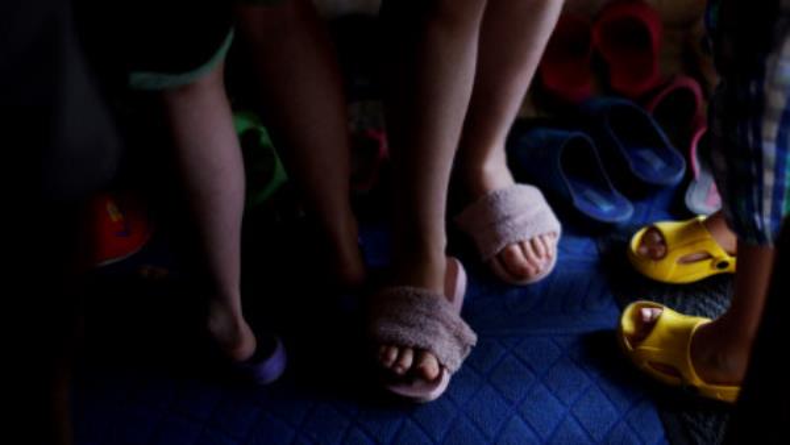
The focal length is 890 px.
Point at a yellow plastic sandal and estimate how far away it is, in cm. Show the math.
Pixel: (669, 350)
Edges: (623, 311), (734, 402)
Span in the image = sqrt((734 - 623)^2 + (402 - 311)^2) = 144 px
Physical span ≈ 16.6 cm
Distance from the camera = focal length * physical span / span in the image = 890 * 16.6 / 144 = 102.6 cm
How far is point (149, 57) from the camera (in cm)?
72.1
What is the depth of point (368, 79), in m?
1.371
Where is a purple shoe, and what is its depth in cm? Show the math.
Pixel: (265, 361)
Edges: (246, 379), (282, 342)
Span in the image = sqrt((282 - 246)^2 + (379 - 342)^2) = 52 px
Physical span ≈ 6.0 cm
Distance from the camera = focal length * physical span / span in the image = 890 * 6.0 / 52 = 102.7 cm
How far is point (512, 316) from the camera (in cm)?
111.0
